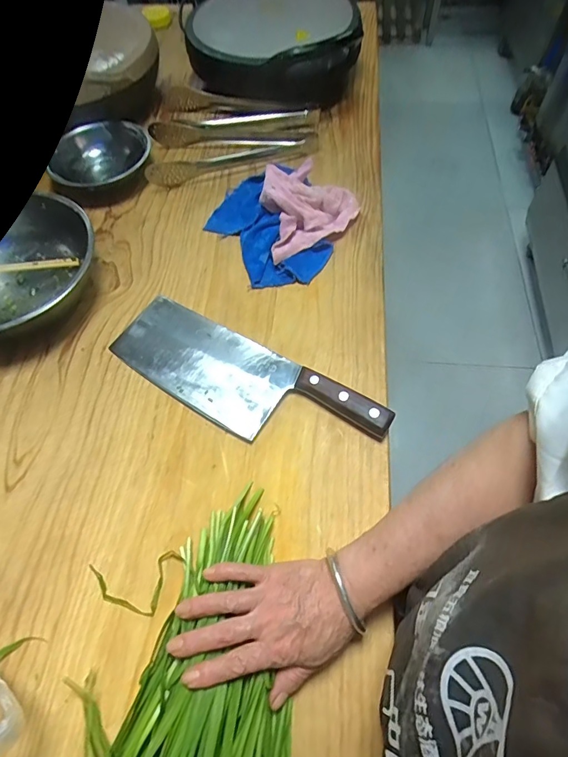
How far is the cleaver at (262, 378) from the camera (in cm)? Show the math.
Endpoints: (134, 318), (382, 440)
True size ~ 32.2 cm
Size in the image = sqrt((382 - 134)**2 + (440 - 318)**2) = 276 px
Focal length ~ 440 px
Depth = focal length * true size / size in the image = 440 * 32.2 / 276 = 51.3 cm
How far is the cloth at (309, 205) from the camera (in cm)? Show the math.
Endpoints: (269, 164), (289, 257)
True size ~ 13.5 cm
Size in the image = sqrt((289 - 269)**2 + (257 - 164)**2) = 95 px
Depth = focal length * true size / size in the image = 440 * 13.5 / 95 = 62.5 cm
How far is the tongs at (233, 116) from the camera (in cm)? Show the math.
Endpoints: (150, 124), (318, 123)
True size ~ 29.0 cm
Size in the image = sqrt((318 - 150)**2 + (124 - 123)**2) = 168 px
Depth = focal length * true size / size in the image = 440 * 29.0 / 168 = 76.0 cm
